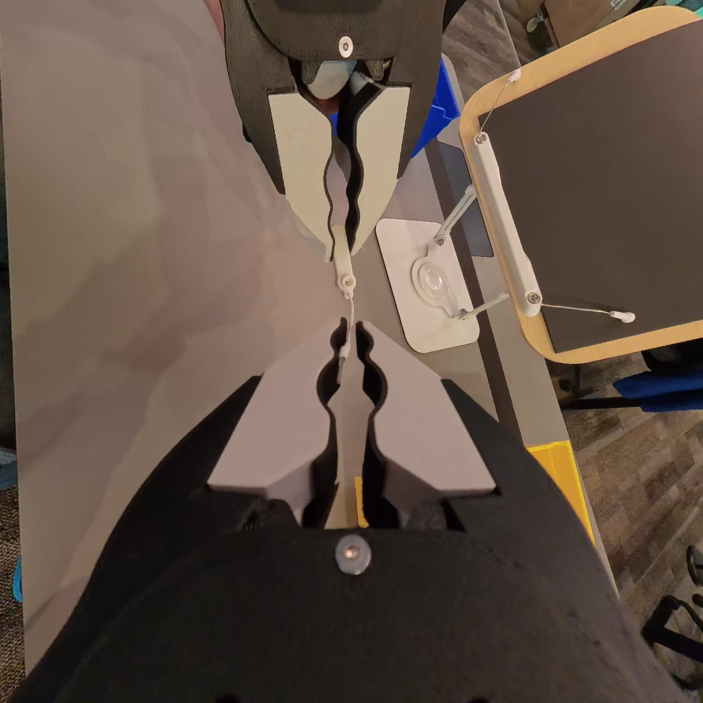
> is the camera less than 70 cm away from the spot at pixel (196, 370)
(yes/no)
Yes.
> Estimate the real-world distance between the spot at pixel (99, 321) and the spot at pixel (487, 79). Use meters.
3.216 m.
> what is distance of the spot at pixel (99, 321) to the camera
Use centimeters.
27.8 cm.
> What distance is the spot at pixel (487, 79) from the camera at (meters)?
2.321 m.
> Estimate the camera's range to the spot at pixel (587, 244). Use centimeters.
30.6 cm.
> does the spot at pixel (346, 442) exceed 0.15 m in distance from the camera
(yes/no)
Yes.
